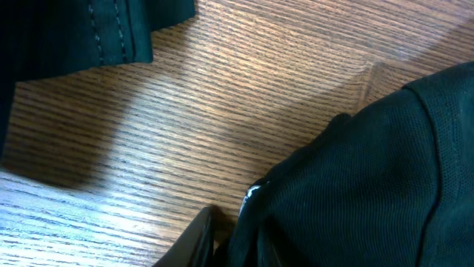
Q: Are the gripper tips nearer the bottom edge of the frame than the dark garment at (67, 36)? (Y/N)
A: Y
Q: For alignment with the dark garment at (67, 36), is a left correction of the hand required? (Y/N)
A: Y
